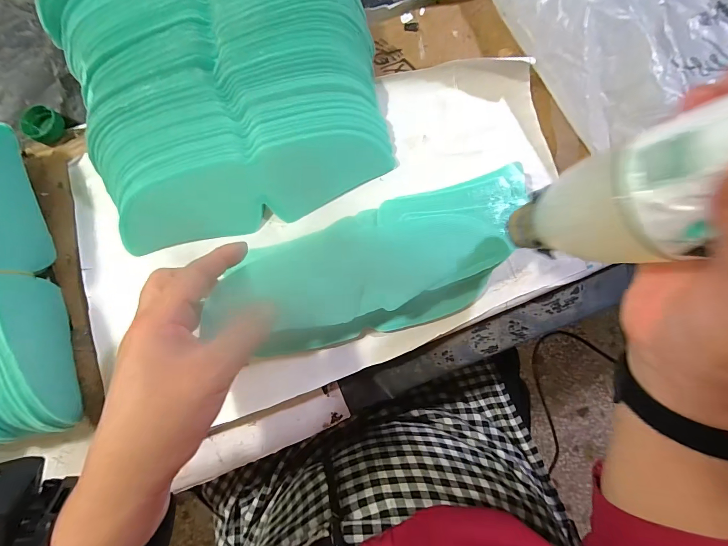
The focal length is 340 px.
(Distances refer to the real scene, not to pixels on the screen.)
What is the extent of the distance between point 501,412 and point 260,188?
392mm

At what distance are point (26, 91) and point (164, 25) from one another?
6.81 inches

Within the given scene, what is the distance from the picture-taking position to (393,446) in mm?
348

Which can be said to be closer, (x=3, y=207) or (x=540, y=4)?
(x=3, y=207)

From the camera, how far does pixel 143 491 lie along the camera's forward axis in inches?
6.60

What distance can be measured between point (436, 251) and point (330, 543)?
254 millimetres

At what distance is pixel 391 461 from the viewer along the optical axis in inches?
13.12

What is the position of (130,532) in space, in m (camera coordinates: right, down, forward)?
(-0.118, 0.131, 0.169)

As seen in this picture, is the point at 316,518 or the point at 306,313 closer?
the point at 306,313

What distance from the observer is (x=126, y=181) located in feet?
0.894

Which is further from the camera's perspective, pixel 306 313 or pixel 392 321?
pixel 392 321

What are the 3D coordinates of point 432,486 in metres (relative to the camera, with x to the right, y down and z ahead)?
(0.063, 0.197, 0.309)

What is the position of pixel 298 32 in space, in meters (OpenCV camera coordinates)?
(-0.052, -0.192, 0.267)

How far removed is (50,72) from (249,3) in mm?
207

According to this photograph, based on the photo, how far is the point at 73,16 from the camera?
25.8 centimetres

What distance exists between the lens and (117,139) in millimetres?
263

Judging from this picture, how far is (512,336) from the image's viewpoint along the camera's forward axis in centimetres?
31.6

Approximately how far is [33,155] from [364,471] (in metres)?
0.424

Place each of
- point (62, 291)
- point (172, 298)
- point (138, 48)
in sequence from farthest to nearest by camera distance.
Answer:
point (62, 291) > point (138, 48) > point (172, 298)

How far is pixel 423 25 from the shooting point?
32.4 cm

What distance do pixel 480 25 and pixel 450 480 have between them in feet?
1.440

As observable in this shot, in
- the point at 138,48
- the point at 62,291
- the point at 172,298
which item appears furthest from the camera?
the point at 62,291

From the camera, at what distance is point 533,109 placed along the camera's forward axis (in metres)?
0.321
